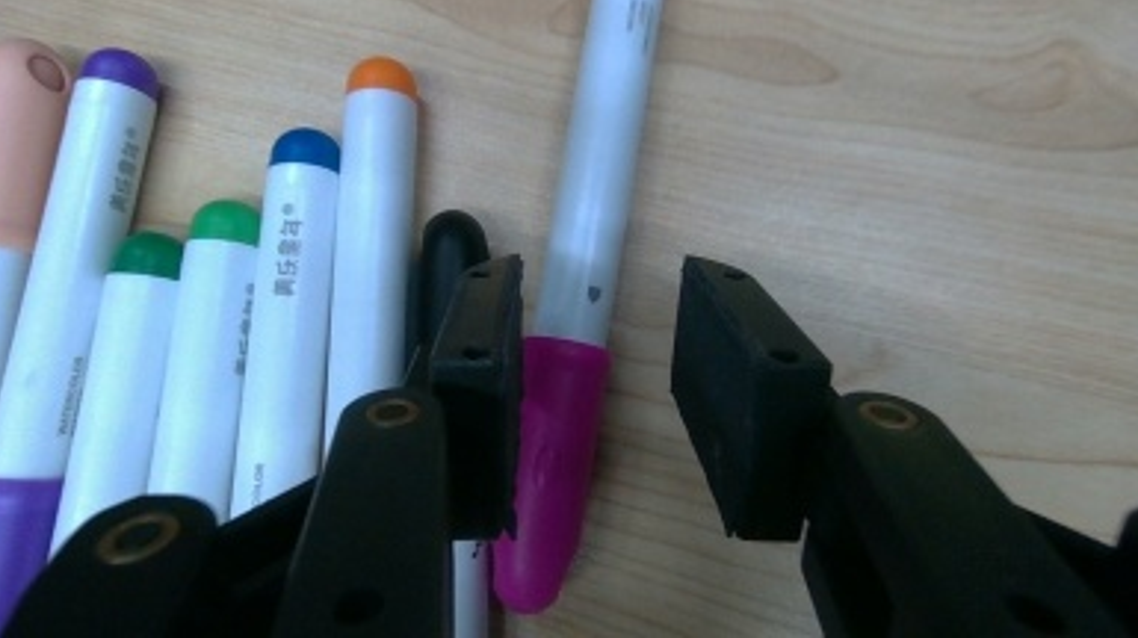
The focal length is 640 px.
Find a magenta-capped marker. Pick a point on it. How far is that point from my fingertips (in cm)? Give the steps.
Where the fingertips would meet: at (587, 320), depth ~ 11.2 cm
Magenta-capped marker: at (607, 119), depth ~ 12.5 cm
Ahead = object depth - fingertip depth = 12.5 - 11.2 = 1.3 cm
Right of the fingertips ~ 0.5 cm
Down from the fingertips ~ -3.8 cm
Total distance = sqrt(ahead**2 + right**2 + down**2) = sqrt(1.3**2 + 0.5**2 + (-3.8)**2) = 4.0 cm
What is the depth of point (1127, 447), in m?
0.122
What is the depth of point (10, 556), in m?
0.114
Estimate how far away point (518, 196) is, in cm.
13.8
